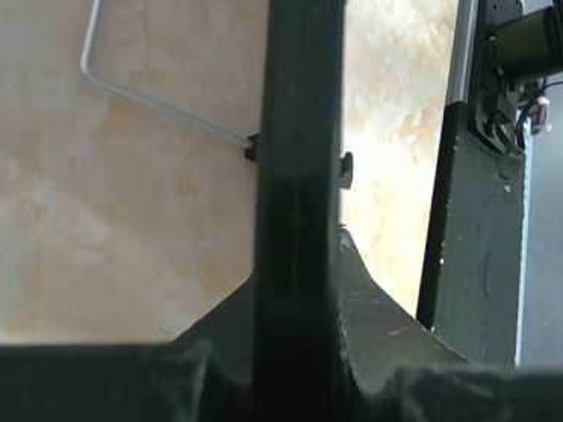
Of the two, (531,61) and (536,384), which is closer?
(536,384)

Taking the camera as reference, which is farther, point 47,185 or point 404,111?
point 404,111

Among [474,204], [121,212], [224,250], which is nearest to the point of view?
[121,212]

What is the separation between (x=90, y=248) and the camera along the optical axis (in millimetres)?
269

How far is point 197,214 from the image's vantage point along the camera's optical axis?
1.020 ft

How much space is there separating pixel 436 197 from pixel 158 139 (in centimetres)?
26.9

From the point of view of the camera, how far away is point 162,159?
30.0 cm

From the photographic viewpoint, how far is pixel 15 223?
0.249 metres

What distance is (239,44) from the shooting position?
346 millimetres

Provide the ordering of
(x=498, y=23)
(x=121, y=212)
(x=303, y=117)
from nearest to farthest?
1. (x=303, y=117)
2. (x=121, y=212)
3. (x=498, y=23)

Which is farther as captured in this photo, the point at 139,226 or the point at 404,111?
the point at 404,111

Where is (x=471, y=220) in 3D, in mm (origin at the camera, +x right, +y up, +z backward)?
(160, -7, -494)

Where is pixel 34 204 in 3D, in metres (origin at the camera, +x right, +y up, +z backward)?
(-0.105, 0.003, -0.255)

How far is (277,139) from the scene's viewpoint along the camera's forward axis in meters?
0.056

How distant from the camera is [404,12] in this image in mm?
476

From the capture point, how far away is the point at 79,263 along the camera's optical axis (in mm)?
265

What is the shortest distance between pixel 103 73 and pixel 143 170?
5.0 cm

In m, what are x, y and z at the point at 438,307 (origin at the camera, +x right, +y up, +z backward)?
(0.117, -0.072, -0.442)

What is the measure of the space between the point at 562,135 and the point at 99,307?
1.871ft

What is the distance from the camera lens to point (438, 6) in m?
0.517

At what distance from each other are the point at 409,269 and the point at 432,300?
0.034 meters

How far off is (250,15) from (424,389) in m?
0.349

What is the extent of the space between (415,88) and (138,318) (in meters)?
0.299
